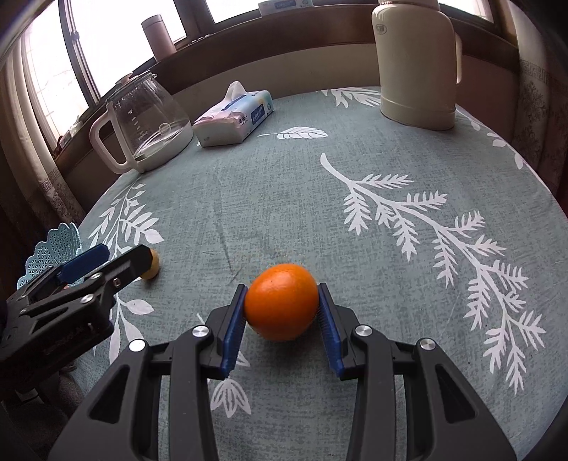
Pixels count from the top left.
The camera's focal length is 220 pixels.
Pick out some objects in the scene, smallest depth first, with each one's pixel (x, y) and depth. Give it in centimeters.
1. tissue pack: [230, 121]; 28.2 cm
2. glass kettle: [151, 128]; 33.4 cm

